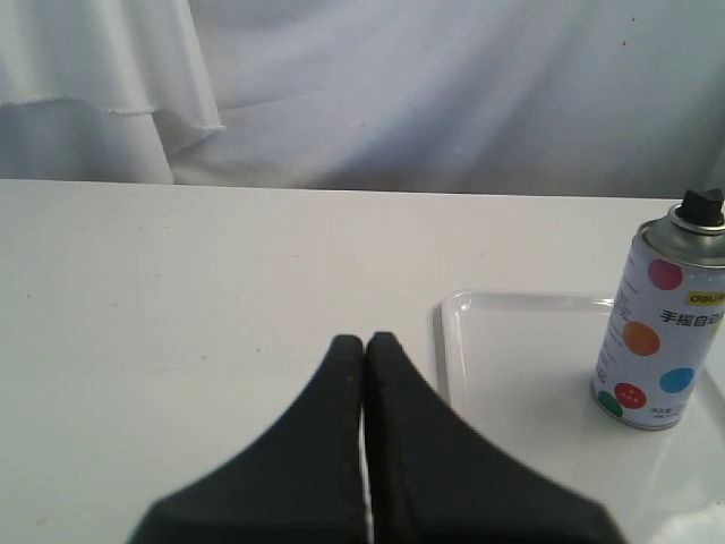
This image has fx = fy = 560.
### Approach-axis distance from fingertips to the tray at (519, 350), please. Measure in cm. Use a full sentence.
The axial distance from the jaws to the tray at (519, 350) is 28.9 cm.

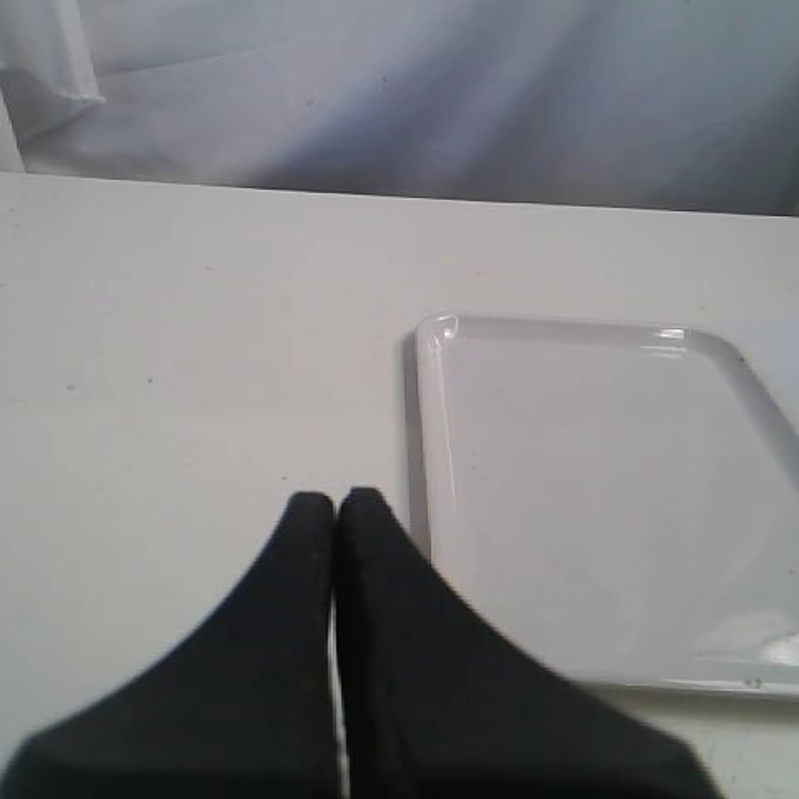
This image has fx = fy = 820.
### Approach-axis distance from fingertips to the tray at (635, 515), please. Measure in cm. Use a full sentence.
The axial distance from the jaws to the tray at (635, 515) is 23.1 cm.

